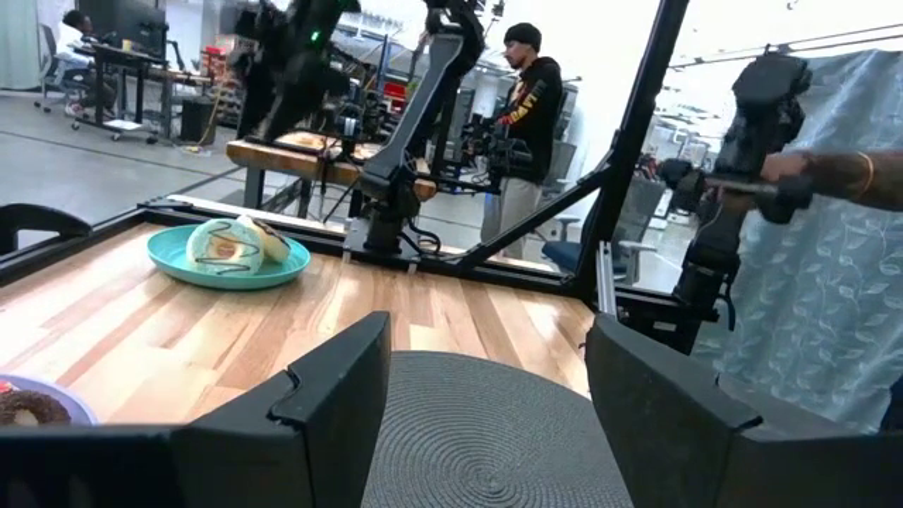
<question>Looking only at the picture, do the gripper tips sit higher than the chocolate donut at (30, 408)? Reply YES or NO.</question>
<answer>YES.</answer>
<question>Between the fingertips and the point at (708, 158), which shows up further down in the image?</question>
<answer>In the image, the fingertips appear further down.</answer>
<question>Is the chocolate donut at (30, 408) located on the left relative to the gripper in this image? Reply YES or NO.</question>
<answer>YES</answer>
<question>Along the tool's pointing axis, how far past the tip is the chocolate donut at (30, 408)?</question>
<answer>Still 146 millimeters.</answer>
